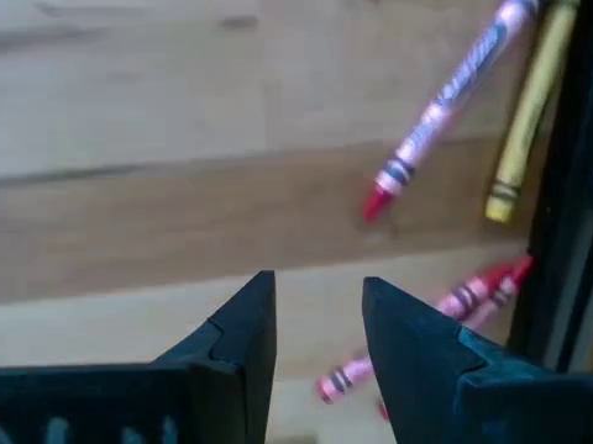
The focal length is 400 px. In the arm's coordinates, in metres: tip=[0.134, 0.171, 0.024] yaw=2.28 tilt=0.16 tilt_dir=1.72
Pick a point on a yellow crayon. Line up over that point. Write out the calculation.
Yellow crayon: pixel (560, 20)
Spot straight below the gripper: (307, 232)
Gap right in the picture: about 0.079 m
Gap up in the picture: about 0.067 m
Picture right, in the arm's axes = (cos(yaw), sin(yaw)) = (cos(2.28), sin(2.28)) = (-0.651, 0.759)
Picture up, in the arm's axes = (-sin(yaw), cos(yaw)) = (-0.759, -0.651)
Move = gap right * picture right + gap up * picture up = 0.079 * (-0.651, 0.759) + 0.067 * (-0.759, -0.651) = (-0.102, 0.016) m
Goal = tip + move = (0.134, 0.171) + (-0.102, 0.016) = (0.032, 0.187) m
Length of the move = sqrt((-0.102)^2 + 0.016^2) = 0.103 m
Already lined up (within 0.02 m)? 0.103 >= 0.02, so no
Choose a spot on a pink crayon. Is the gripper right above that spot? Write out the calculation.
Pink crayon: pixel (441, 109)
Spot straight below the gripper: (307, 232)
Gap right in the picture: about 0.044 m
Gap up in the picture: about 0.041 m
Picture right, in the arm's axes = (cos(yaw), sin(yaw)) = (cos(2.28), sin(2.28)) = (-0.651, 0.759)
Picture up, in the arm's axes = (-sin(yaw), cos(yaw)) = (-0.759, -0.651)
Move = gap right * picture right + gap up * picture up = 0.044 * (-0.651, 0.759) + 0.041 * (-0.759, -0.651) = (-0.060, 0.007) m
Goal = tip + move = (0.134, 0.171) + (-0.060, 0.007) = (0.074, 0.178) m
Length of the move = sqrt((-0.060)^2 + 0.007^2) = 0.060 m
Lined up (within 0.02 m)? 0.060 >= 0.02, so no
